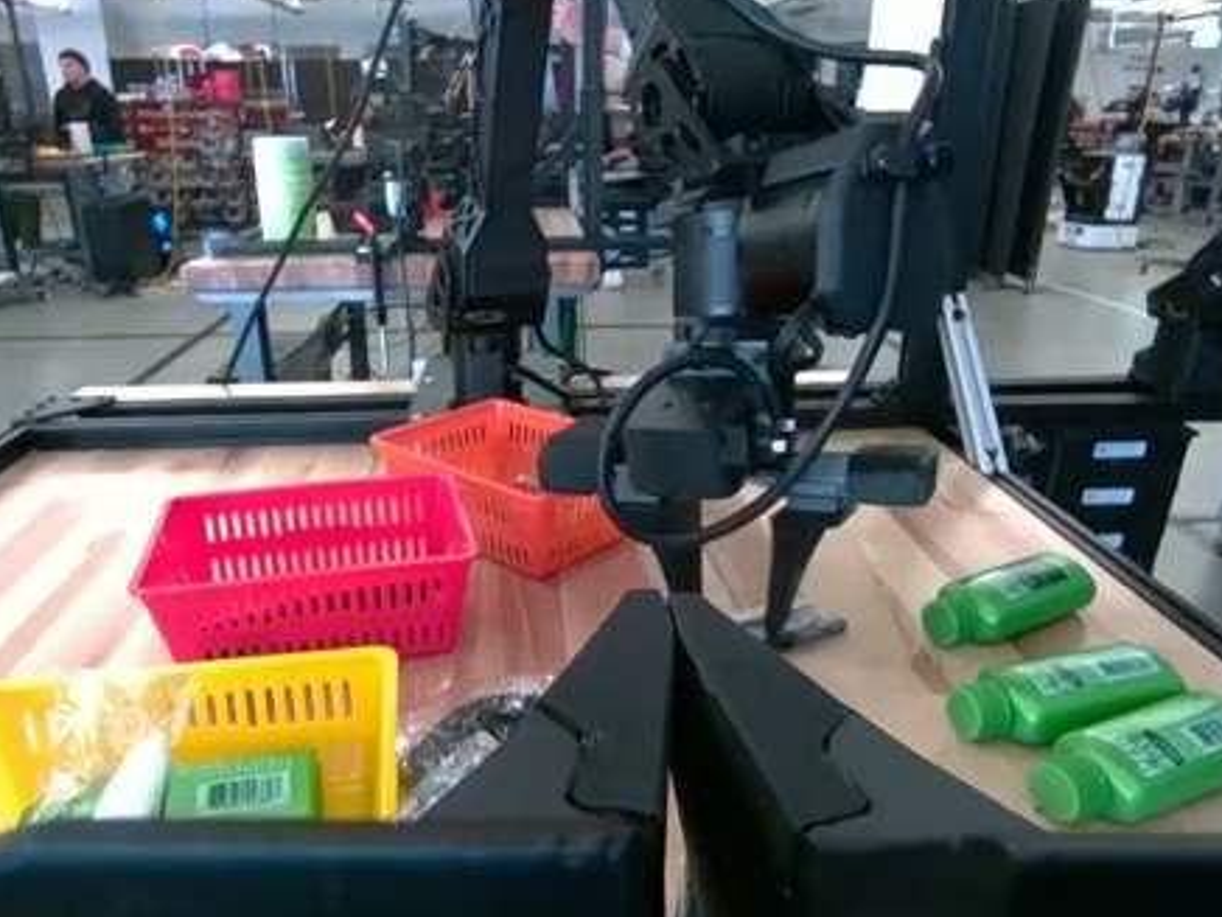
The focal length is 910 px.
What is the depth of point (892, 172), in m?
0.344
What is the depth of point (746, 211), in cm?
38.7
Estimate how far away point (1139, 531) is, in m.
0.889
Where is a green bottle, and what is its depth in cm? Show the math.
Position in the image: (1150, 761)
Edge pixels: (1135, 714), (1167, 809)
Span in the image = sqrt((1167 - 1135)^2 + (809 - 714)^2) = 100 px
Real span: about 3.8 cm
Depth = focal length * real span / span in the image = 910 * 3.8 / 100 = 34.6 cm
